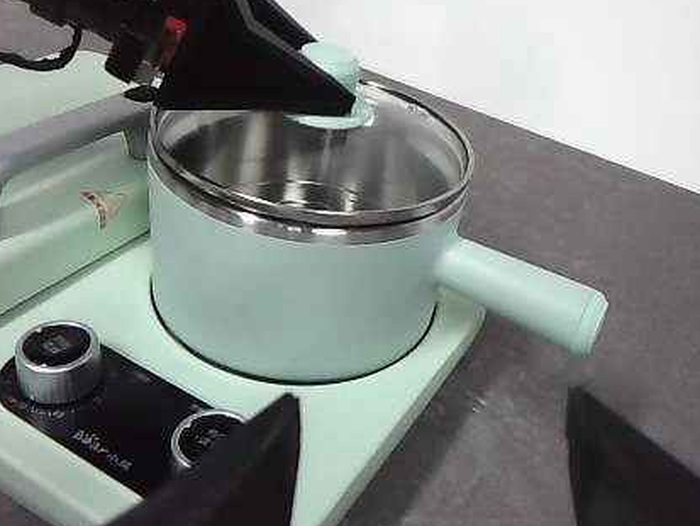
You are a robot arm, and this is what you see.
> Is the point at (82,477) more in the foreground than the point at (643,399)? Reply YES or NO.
YES
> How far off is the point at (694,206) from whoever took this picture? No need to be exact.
about 26in
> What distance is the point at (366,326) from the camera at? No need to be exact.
about 14in
